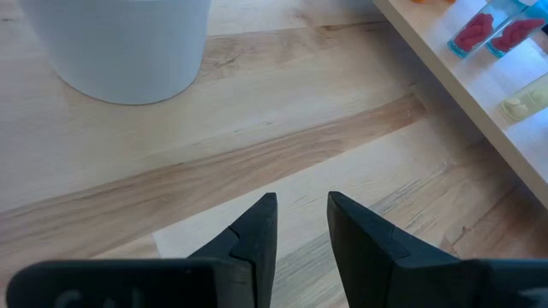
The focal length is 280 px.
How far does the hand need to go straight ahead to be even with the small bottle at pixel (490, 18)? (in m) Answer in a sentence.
Measured along the approach axis, the fingertips are short of the small bottle at pixel (490, 18) by 0.16 m.

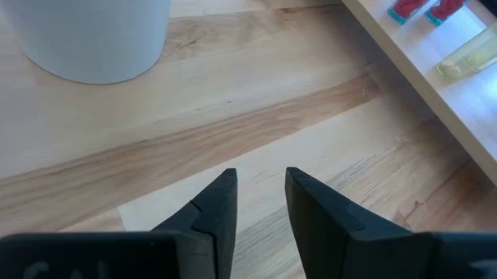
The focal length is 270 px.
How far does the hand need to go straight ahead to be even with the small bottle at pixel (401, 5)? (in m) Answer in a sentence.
Measured along the approach axis, the fingertips are short of the small bottle at pixel (401, 5) by 0.18 m.

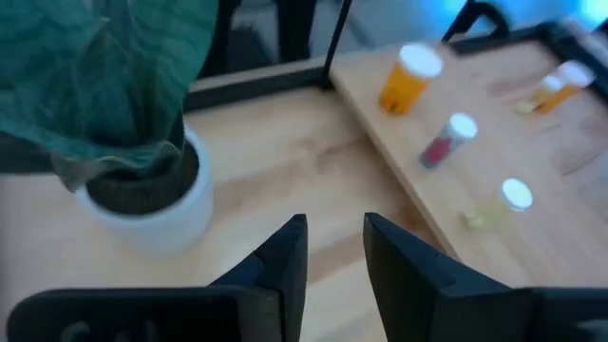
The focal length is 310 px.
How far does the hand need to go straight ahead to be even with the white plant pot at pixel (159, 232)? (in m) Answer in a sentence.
Measured along the approach axis, the fingertips are short of the white plant pot at pixel (159, 232) by 0.10 m.

